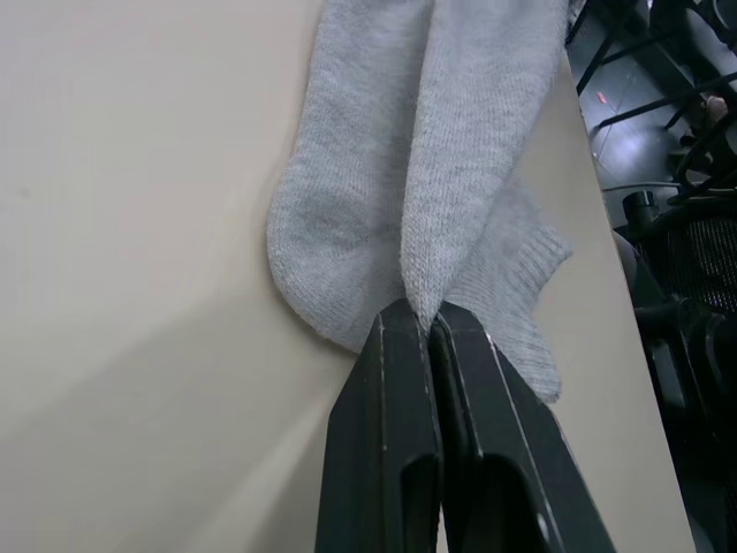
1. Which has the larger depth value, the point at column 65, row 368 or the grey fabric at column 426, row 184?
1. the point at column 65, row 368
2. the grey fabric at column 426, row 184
2.
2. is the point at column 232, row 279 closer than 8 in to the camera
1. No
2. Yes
2.
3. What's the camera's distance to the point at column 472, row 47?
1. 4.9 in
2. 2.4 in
1.
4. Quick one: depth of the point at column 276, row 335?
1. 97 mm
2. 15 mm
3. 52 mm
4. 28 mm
1.
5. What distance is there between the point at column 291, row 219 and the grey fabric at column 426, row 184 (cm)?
2.9 cm
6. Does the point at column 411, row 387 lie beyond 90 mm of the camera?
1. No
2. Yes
1.
